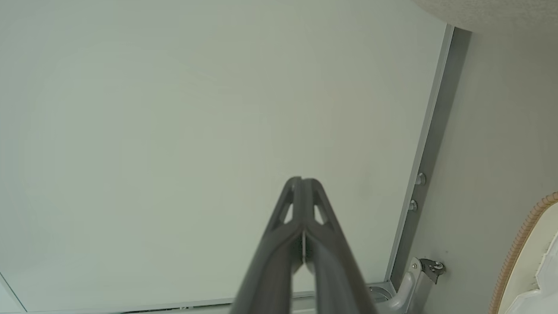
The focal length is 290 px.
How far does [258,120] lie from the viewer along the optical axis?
0.665 meters

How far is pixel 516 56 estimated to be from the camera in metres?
0.518

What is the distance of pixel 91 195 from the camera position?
0.697 metres

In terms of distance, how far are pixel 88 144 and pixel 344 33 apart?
0.591m

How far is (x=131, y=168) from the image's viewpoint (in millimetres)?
676

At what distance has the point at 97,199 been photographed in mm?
701

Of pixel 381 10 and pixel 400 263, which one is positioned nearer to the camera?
pixel 381 10

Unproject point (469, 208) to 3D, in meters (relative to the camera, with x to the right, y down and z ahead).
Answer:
(0.445, 0.121, 0.656)

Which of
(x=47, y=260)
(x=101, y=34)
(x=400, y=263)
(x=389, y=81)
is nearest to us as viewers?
(x=101, y=34)

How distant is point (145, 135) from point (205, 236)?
31.1 centimetres

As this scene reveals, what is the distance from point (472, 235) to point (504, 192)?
0.471 feet

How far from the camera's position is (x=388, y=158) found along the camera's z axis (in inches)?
29.14

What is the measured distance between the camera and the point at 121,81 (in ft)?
1.945

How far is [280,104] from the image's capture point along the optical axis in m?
0.653

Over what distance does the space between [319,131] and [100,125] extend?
1.554 ft

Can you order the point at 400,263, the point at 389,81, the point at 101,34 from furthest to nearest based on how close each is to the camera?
1. the point at 400,263
2. the point at 389,81
3. the point at 101,34

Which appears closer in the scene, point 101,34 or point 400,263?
point 101,34

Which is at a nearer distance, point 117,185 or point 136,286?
point 117,185

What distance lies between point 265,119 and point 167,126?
8.37 inches

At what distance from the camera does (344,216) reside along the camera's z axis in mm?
814

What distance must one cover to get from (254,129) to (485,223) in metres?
0.550

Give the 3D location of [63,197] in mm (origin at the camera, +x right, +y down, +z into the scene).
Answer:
(-501, 94, 690)

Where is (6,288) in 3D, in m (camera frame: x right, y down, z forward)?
(-0.739, 0.355, 0.785)
